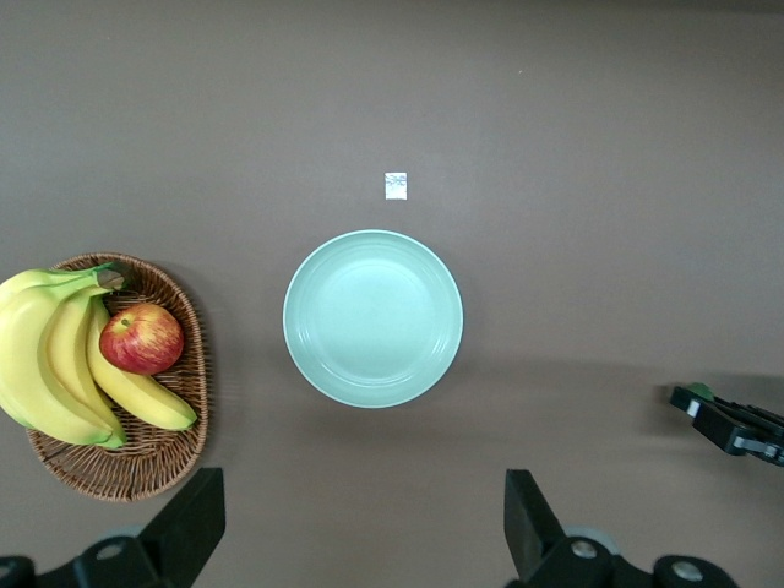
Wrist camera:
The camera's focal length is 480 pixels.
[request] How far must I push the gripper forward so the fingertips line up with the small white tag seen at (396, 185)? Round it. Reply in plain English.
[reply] Along where the gripper points, the separation between its tips and the small white tag seen at (396, 185) is 39 centimetres.
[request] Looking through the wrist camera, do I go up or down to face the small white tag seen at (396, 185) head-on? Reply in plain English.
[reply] For the fingers to point right at the small white tag seen at (396, 185), the wrist-cam view says move up.
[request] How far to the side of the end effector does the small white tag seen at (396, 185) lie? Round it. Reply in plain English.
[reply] Centering the tool tip on the small white tag seen at (396, 185) calls for a sideways translation of 1 centimetre right.
